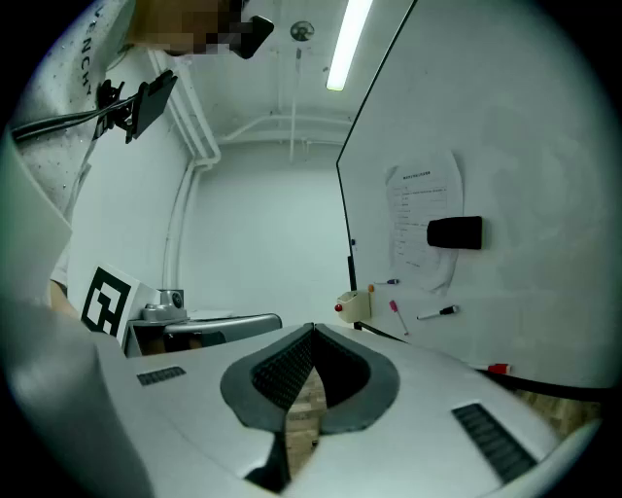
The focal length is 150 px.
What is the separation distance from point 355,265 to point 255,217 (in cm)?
175.3

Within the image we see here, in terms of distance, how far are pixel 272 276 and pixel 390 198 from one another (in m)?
1.754

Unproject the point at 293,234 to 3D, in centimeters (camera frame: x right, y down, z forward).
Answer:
(-26.2, -22.2, 202.6)

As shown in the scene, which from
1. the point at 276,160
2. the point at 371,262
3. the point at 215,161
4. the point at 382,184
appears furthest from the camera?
the point at 276,160

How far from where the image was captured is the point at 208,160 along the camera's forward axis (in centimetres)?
170.3

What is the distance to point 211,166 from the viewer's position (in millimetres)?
1865

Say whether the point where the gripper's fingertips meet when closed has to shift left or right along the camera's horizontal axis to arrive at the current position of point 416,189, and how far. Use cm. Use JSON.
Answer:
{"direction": "right", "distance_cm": 25.9}

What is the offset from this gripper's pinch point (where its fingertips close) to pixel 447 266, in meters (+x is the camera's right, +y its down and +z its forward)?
(0.281, -0.020, 0.132)

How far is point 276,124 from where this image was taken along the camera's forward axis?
194.7cm

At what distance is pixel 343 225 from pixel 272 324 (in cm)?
212.0

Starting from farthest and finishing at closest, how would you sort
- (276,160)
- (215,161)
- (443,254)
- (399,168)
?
(276,160) → (215,161) → (399,168) → (443,254)

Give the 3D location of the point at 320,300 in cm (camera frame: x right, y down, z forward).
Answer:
(9.9, 66.7, 194.0)

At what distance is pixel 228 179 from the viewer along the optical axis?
6.640 ft

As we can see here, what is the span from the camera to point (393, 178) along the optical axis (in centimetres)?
37.7

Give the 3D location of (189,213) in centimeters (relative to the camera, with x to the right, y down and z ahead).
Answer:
(-182.3, -55.1, 176.3)

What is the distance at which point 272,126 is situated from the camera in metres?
1.949

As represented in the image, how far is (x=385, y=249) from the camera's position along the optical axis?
1.481 ft

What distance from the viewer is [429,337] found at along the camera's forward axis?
270mm

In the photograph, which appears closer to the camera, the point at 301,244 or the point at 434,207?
the point at 434,207

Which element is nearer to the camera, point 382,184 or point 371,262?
point 382,184

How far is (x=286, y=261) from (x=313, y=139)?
2031 millimetres

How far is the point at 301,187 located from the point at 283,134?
936mm

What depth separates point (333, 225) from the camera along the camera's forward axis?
212.9 centimetres

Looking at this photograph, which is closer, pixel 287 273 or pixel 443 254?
pixel 443 254

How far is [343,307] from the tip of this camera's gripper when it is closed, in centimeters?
50.2

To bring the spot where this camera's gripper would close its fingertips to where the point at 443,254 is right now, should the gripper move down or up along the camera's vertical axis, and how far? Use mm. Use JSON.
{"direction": "up", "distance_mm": 46}

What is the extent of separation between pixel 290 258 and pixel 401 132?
5.917 ft
